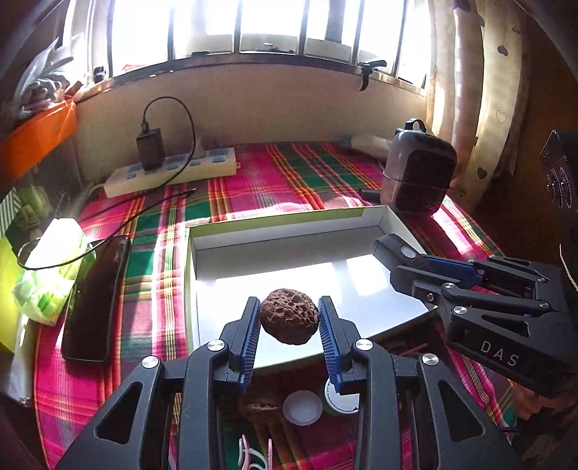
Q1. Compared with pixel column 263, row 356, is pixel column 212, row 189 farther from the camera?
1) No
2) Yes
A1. 2

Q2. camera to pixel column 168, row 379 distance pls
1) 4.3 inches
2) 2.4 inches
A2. 2

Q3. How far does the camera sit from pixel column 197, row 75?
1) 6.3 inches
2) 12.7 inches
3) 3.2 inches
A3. 2

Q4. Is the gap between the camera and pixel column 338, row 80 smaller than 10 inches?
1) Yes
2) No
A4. 2

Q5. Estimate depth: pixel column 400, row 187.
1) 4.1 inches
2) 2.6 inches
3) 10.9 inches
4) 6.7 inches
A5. 3

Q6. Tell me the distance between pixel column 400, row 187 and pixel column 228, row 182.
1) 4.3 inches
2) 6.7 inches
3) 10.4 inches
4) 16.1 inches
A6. 3

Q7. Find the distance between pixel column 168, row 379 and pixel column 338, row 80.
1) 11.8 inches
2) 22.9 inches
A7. 2

